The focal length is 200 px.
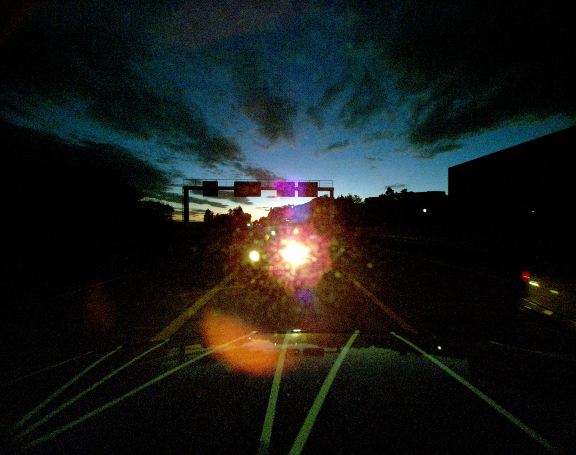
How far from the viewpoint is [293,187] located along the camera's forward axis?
29820mm

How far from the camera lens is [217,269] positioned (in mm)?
7910

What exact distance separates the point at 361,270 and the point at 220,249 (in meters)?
11.1

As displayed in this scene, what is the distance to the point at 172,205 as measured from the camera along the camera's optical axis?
28.4 meters

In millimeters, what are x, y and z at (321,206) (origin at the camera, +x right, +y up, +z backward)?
(11639, 8561, -73632)

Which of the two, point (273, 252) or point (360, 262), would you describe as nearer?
point (273, 252)

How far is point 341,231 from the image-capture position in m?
21.7

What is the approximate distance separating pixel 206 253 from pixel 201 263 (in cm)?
362

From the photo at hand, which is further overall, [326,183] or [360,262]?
[326,183]

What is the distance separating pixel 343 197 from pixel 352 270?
58813 millimetres

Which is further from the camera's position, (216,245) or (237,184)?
(237,184)

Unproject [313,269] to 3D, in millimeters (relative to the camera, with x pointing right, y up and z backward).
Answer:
(885, -1455, -7434)

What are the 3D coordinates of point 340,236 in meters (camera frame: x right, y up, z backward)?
(5.90, -0.74, -23.33)

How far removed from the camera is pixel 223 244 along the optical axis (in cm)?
1941

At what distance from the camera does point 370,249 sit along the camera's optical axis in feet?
39.0

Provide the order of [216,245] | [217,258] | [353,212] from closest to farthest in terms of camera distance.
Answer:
[217,258] < [216,245] < [353,212]

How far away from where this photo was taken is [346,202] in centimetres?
5803

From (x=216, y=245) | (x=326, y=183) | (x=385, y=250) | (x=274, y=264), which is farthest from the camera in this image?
(x=326, y=183)

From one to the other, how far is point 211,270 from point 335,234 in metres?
19.9

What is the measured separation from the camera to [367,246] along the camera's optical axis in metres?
13.2

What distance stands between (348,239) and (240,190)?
60.2ft

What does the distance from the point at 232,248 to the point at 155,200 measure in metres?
17.8

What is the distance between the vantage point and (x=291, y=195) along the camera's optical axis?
101 ft
